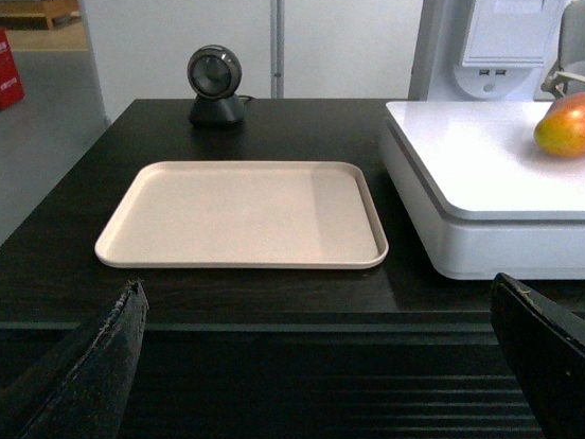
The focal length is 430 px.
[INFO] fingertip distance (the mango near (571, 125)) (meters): 0.42
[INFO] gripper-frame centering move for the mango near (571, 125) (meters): right by 0.27 / down by 0.08
